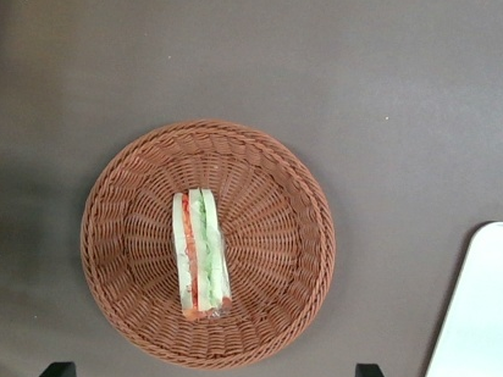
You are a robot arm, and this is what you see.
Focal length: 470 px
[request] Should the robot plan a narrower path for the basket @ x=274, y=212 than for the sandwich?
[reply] no
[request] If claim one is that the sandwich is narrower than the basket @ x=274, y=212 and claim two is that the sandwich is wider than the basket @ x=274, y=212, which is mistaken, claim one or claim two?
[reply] claim two
